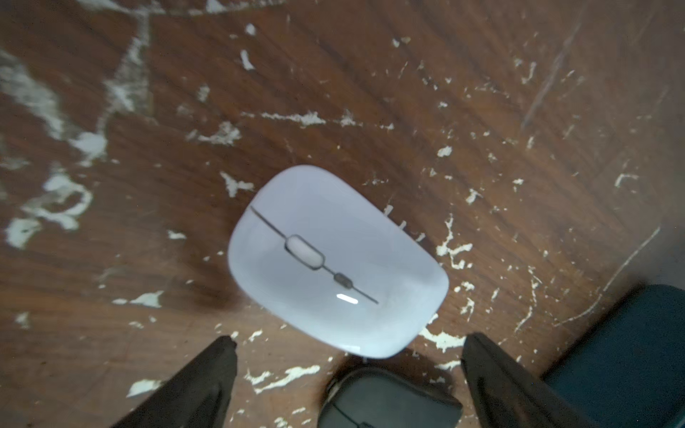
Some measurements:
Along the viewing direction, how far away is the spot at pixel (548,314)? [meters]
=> 0.189 meters
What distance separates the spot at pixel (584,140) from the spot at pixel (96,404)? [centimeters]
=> 27.8 centimeters
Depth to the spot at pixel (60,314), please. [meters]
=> 0.089 meters
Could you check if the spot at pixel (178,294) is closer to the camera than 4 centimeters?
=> No
